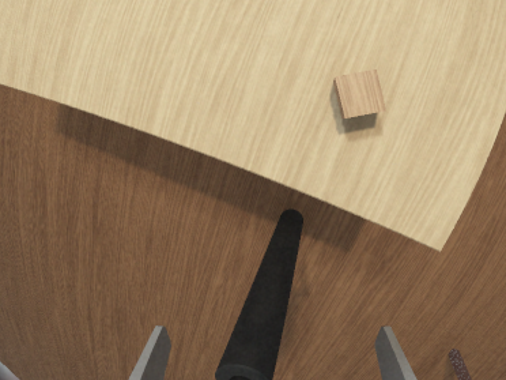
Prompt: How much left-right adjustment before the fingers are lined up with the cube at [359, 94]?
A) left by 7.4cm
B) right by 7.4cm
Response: B) right by 7.4cm

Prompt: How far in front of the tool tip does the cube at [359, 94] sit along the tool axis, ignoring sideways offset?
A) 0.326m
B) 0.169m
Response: B) 0.169m

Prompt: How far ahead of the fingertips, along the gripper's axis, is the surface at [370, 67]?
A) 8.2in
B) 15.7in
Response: A) 8.2in

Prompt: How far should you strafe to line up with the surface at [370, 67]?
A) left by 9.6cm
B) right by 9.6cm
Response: B) right by 9.6cm

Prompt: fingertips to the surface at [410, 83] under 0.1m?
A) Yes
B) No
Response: B) No

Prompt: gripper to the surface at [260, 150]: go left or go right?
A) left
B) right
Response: A) left

